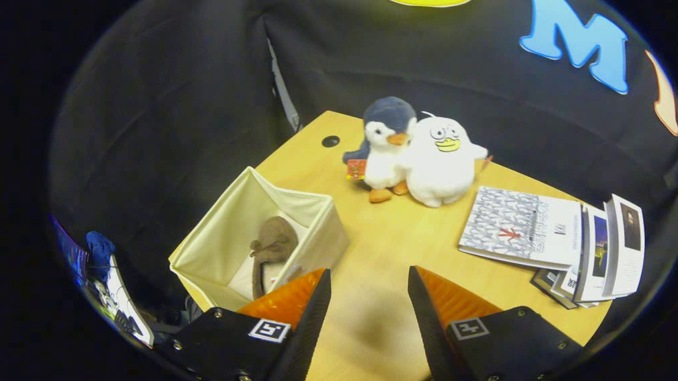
d(the wooden worktop @ (x=391, y=250), the point at (x=384, y=208)):
11 cm
depth at the wooden worktop @ (x=391, y=250):
42 cm
the point at (x=187, y=248) depth from viewpoint:
33 cm
camera-nearest of the point at (x=545, y=164) and the point at (x=352, y=296):
The point at (x=352, y=296)
farther target (the point at (x=384, y=127), the point at (x=366, y=150)):
The point at (x=366, y=150)
the point at (x=453, y=334)–the point at (x=366, y=150) distance:
41 cm
camera depth of the point at (x=384, y=208):
49 cm
measured depth of the point at (x=453, y=334):
6 cm
